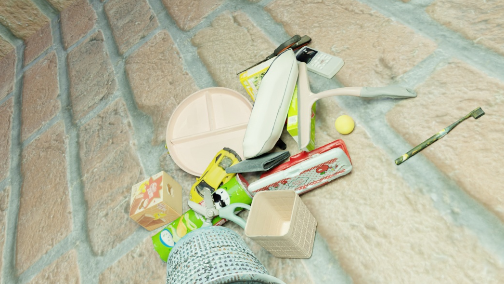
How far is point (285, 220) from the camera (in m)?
0.760
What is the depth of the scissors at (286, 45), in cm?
113.5
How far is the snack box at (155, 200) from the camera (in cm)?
104.2
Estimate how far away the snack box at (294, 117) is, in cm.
98.2
